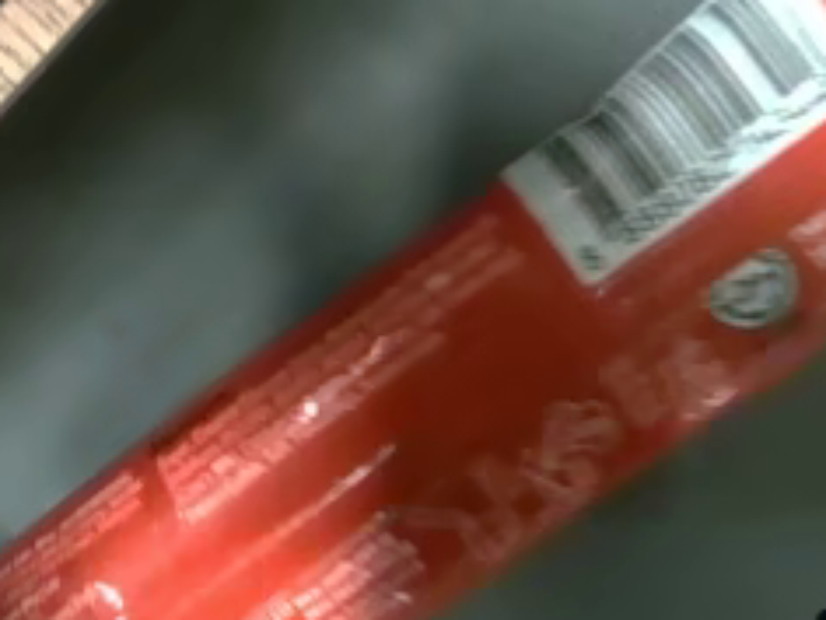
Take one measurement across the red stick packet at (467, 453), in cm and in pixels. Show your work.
Physical span ≈ 3.0 cm
Endpoints: (353, 289), (531, 544)
Span in pixels = √((531 - 353)² + (544 - 289)²) = 311 px
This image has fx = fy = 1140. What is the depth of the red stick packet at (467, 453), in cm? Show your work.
Depth = focal length · physical span / span in pixels = 1140 · 3.0 / 311 = 11.0 cm
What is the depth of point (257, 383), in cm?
11.2
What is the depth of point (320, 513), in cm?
11.2
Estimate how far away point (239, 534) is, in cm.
11.3
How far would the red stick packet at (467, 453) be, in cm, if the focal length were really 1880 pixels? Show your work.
Depth = focal length · physical span / span in pixels = 1880 · 3.0 / 311 = 18.1 cm
